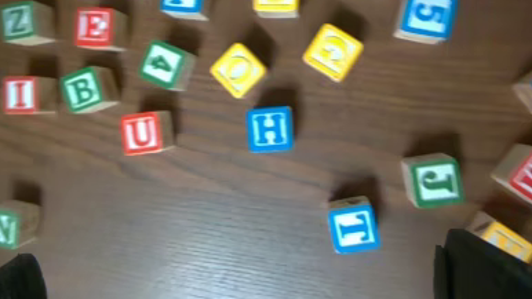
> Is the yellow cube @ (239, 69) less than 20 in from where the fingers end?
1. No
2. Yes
2. Yes
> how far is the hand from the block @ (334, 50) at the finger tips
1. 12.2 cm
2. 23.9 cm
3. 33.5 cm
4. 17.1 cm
2. 23.9 cm
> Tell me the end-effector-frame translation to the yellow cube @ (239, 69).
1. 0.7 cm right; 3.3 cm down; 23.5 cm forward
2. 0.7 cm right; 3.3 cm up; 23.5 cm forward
1. 0.7 cm right; 3.3 cm down; 23.5 cm forward
